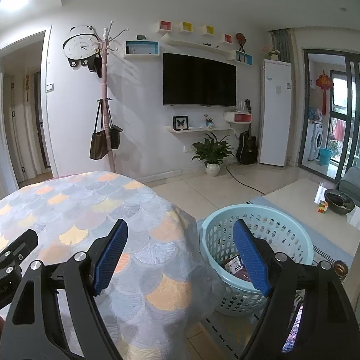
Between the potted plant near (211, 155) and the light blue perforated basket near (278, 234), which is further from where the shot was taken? The potted plant.
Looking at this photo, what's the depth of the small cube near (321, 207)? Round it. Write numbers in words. Seventy-five centimetres.
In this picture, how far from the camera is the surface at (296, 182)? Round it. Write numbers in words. One hundred eleven centimetres.
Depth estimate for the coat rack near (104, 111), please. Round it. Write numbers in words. One hundred thirty-three centimetres.
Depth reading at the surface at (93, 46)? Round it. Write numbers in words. One hundred fourteen centimetres.
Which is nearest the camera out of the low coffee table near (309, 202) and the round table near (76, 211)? The round table.
